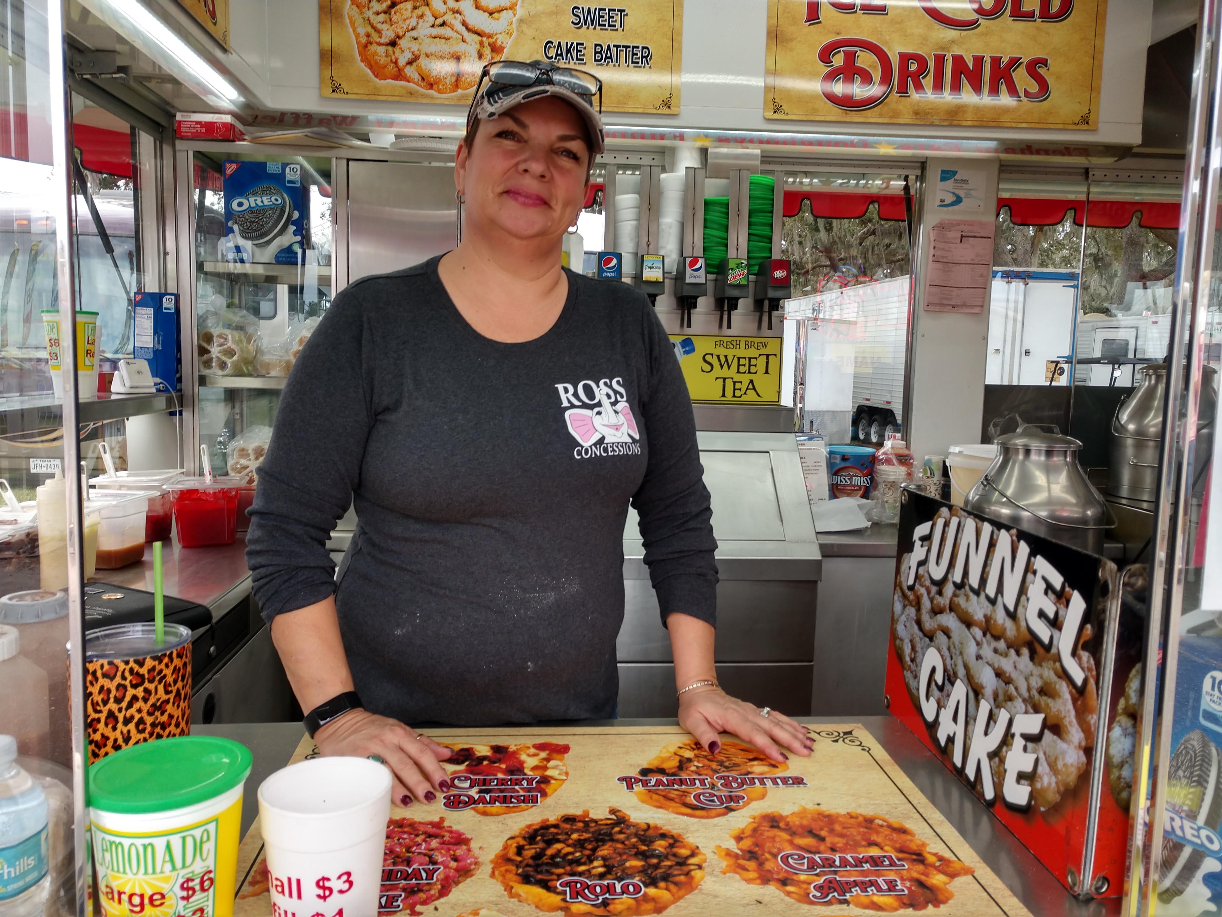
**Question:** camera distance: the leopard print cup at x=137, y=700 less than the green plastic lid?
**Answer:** Nope

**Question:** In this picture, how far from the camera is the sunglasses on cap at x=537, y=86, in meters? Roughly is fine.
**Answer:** About 1.31 m

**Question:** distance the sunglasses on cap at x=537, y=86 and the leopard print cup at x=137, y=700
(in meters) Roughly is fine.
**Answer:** About 0.78 m

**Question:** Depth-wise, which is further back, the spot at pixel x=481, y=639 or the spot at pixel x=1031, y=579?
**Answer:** The spot at pixel x=481, y=639

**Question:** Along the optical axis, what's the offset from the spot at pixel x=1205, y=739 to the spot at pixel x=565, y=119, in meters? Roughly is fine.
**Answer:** About 0.49 m

